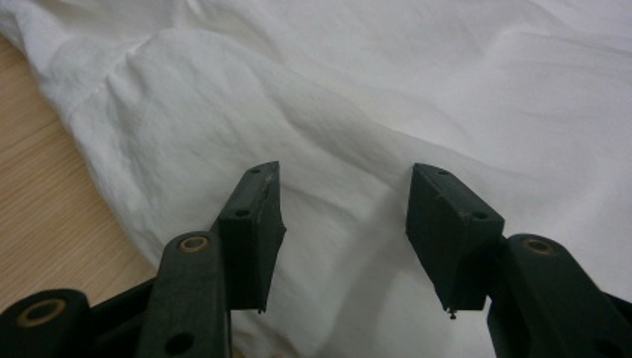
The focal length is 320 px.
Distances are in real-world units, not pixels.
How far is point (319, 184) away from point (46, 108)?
5.80 inches

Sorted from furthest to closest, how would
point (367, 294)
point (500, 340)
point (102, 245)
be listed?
point (102, 245), point (367, 294), point (500, 340)

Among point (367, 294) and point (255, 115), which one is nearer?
point (367, 294)

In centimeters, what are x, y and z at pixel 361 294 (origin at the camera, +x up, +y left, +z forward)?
(-3.9, -1.5, 10.9)

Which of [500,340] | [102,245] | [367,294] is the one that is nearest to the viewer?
[500,340]

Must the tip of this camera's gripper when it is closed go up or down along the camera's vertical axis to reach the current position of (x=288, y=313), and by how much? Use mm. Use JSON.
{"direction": "down", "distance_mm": 34}

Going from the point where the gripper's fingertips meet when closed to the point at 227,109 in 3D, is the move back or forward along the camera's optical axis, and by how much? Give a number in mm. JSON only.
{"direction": "forward", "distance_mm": 30}

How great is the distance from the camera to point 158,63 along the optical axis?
0.517 feet

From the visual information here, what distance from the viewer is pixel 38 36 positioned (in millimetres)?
166

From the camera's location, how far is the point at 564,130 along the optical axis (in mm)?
161

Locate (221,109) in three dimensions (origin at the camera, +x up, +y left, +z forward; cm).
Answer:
(3.1, 4.2, 14.4)

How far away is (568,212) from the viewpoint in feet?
0.417

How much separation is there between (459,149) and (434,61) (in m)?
0.060

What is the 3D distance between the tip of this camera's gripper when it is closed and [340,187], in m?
0.017

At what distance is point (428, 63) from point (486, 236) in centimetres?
13.3

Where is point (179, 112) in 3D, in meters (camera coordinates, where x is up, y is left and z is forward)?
(0.029, 0.060, 0.142)

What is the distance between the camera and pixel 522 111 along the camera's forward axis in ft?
0.547

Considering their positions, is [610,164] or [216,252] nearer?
[216,252]

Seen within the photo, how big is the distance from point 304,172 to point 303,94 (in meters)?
0.037

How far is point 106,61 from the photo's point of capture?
16.2 cm

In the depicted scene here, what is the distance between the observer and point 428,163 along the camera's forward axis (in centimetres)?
13.3

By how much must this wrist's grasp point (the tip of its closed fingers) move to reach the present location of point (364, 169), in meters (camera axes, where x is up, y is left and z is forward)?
(0.012, -0.010, 0.019)

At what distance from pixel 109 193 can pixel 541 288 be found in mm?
137

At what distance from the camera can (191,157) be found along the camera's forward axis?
0.430ft

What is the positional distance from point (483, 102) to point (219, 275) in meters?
0.162

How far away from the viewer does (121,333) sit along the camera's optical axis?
0.061m

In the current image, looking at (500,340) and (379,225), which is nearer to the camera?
(500,340)
